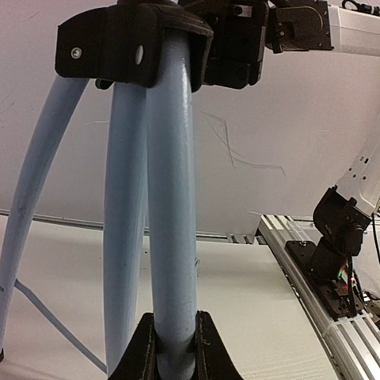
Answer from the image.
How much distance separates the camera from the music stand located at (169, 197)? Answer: 72 mm
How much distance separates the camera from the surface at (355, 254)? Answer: 365 mm
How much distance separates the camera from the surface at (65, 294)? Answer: 318 mm
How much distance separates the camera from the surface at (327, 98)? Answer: 497 mm
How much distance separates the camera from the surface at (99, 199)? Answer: 505 mm
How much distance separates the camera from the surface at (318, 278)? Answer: 409 mm
